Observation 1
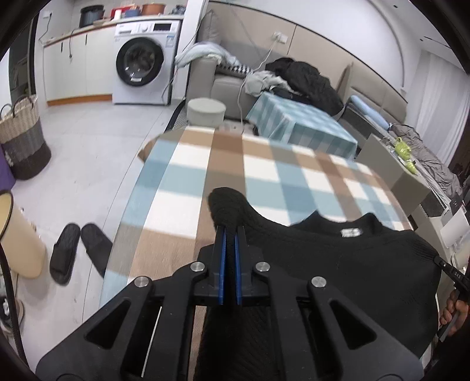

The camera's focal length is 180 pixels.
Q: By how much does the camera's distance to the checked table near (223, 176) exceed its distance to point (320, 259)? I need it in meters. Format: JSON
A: {"estimate_m": 0.109}
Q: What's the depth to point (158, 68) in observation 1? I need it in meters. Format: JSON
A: {"estimate_m": 1.439}
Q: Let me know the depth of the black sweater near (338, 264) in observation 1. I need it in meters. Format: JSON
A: {"estimate_m": 0.203}
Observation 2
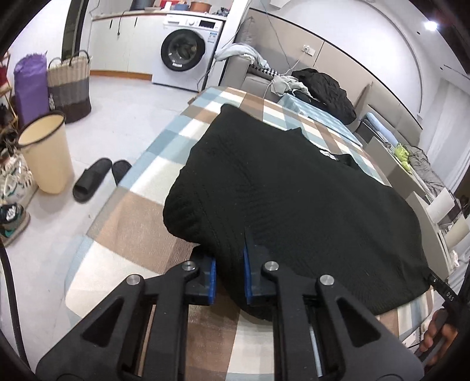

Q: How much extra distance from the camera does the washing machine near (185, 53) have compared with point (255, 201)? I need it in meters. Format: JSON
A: {"estimate_m": 1.580}
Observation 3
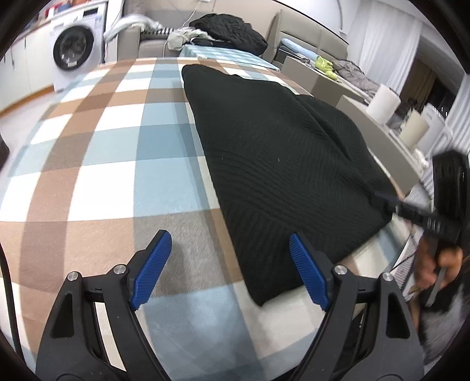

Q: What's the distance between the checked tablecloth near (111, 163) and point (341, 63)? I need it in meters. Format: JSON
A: {"estimate_m": 3.346}
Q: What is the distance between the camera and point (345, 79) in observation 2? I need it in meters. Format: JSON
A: {"estimate_m": 2.151}
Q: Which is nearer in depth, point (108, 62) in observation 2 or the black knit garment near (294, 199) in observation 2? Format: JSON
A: {"estimate": "black knit garment near (294, 199) in observation 2"}
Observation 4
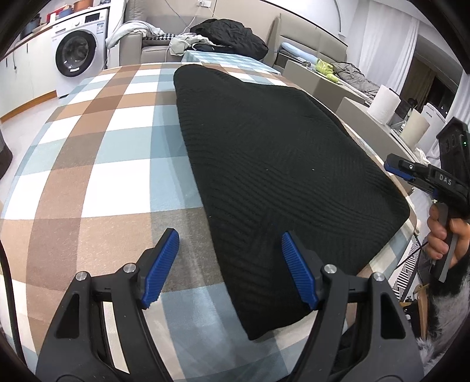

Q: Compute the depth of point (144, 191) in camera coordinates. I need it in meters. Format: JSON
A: {"estimate_m": 0.155}
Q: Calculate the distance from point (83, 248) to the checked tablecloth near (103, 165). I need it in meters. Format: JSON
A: {"estimate_m": 0.097}
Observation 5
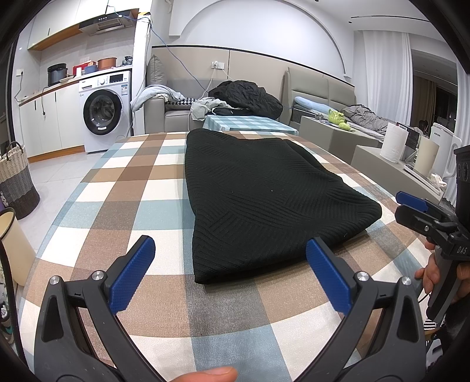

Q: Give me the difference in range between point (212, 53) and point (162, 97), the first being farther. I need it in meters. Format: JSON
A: {"estimate_m": 0.713}
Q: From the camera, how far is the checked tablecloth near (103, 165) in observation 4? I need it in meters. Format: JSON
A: {"estimate_m": 0.162}
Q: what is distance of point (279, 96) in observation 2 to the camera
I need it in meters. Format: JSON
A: {"estimate_m": 1.562}
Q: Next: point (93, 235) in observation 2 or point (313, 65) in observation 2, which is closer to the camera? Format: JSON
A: {"estimate": "point (93, 235) in observation 2"}
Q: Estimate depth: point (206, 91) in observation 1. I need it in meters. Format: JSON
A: {"estimate_m": 1.472}
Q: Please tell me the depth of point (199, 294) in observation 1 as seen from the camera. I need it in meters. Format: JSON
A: {"estimate_m": 0.064}
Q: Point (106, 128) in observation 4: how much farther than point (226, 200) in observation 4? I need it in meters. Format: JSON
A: {"estimate_m": 0.078}
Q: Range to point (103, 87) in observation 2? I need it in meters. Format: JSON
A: {"estimate_m": 1.604}
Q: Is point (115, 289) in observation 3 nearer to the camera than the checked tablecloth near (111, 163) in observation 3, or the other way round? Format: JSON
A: {"estimate": "point (115, 289) in observation 3"}
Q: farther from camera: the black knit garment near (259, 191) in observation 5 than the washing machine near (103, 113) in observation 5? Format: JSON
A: {"estimate": false}
